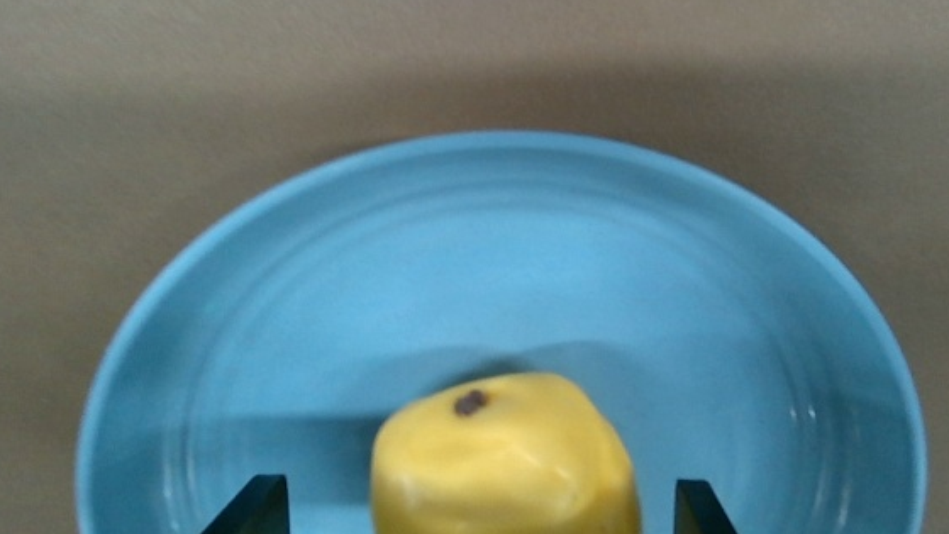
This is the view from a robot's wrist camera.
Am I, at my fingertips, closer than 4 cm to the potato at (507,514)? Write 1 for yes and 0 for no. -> 1
